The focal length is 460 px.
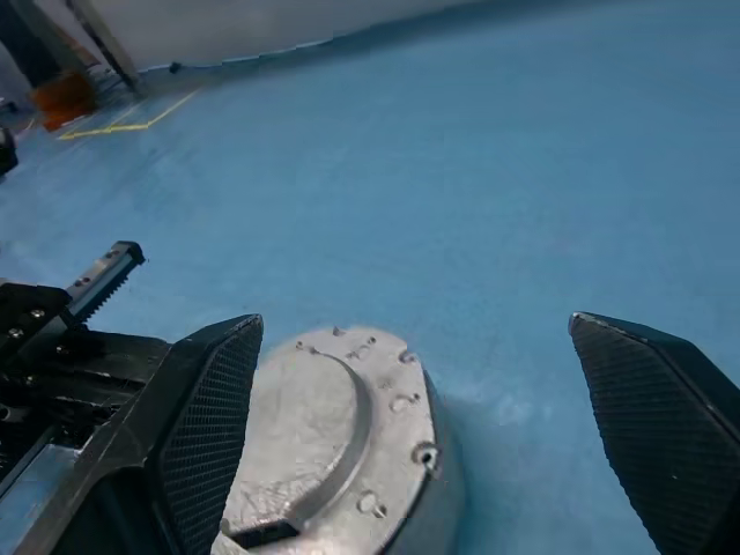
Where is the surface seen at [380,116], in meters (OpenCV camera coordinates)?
(0.014, -0.138, 0.390)

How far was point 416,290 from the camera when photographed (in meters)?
0.232

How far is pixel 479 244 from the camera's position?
241 mm

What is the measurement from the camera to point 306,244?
291mm

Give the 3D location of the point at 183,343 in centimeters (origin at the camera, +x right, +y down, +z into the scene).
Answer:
(-3.2, 1.2, 8.0)

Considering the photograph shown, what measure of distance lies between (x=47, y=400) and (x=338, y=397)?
10.0 cm

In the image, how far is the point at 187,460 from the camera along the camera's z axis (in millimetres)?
65

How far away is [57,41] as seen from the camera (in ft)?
2.833

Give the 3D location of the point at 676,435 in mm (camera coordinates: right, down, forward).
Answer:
(47, 24, 67)

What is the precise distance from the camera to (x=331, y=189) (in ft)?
1.089

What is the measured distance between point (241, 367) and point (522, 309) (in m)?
0.146

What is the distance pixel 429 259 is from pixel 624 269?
0.092m

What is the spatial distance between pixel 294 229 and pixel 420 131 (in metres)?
0.124

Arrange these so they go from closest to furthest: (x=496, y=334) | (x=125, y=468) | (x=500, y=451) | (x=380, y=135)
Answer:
1. (x=125, y=468)
2. (x=500, y=451)
3. (x=496, y=334)
4. (x=380, y=135)

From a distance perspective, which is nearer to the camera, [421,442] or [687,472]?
[687,472]

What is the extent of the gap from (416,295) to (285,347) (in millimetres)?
85

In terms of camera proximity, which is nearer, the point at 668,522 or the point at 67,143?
the point at 668,522

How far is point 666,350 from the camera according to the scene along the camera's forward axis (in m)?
0.072

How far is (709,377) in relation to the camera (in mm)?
67

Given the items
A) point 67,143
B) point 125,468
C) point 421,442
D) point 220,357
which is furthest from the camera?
point 67,143

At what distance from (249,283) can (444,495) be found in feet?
0.626

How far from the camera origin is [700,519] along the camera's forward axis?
6.2 centimetres

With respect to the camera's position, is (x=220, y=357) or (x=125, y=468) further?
(x=220, y=357)
